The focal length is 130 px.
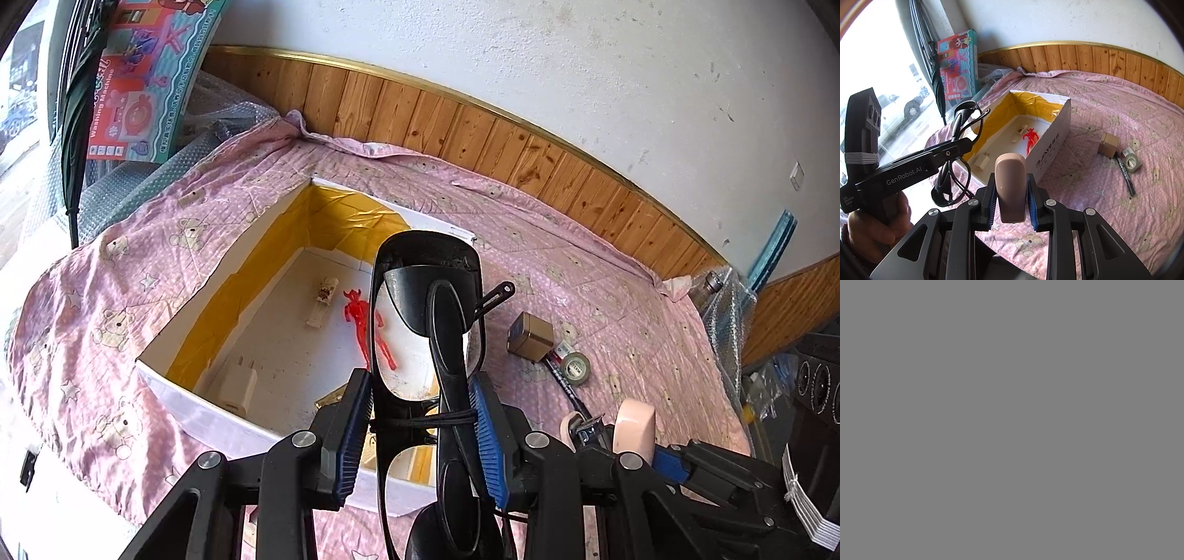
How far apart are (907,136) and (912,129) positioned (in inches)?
10.63

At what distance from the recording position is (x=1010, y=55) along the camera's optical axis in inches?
30.11

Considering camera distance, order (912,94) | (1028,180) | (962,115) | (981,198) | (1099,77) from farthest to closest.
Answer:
1. (912,94)
2. (1099,77)
3. (962,115)
4. (1028,180)
5. (981,198)

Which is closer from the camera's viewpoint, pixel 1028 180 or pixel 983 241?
pixel 1028 180

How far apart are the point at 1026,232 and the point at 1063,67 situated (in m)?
0.784

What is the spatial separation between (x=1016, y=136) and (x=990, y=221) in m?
0.393

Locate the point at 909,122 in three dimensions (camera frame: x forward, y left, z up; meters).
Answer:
(3.299, 3.208, 0.635)

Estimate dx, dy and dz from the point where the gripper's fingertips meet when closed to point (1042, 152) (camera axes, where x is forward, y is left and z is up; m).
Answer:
(0.144, -0.067, 0.016)

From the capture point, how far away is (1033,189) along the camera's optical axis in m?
0.095

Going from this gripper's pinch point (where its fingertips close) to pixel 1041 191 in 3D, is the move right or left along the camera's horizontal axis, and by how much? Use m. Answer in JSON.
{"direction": "right", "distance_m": 0.022}

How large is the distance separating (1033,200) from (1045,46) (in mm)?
795

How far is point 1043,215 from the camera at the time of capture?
0.072 metres

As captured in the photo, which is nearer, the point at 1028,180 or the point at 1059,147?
the point at 1028,180

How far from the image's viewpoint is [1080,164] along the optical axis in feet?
1.028

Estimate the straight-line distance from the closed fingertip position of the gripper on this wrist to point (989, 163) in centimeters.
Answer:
28.6

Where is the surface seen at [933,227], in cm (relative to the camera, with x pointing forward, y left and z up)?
(5.2, 4.2, -4.6)

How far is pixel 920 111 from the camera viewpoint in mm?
3492

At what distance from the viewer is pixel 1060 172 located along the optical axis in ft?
1.047

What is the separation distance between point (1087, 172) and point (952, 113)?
80.0 centimetres

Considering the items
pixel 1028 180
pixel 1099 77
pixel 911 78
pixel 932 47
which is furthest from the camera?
pixel 911 78

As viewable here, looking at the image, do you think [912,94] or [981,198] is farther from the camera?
[912,94]

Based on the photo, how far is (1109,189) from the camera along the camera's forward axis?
0.785 ft

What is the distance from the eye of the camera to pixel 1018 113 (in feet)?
1.695

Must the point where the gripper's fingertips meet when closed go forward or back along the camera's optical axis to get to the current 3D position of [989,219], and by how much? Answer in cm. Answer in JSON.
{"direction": "back", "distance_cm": 5.8}

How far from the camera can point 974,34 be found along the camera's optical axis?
0.641m

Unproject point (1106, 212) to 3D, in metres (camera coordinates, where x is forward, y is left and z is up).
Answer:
(0.207, -0.216, -0.156)

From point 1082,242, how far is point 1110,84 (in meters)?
0.748
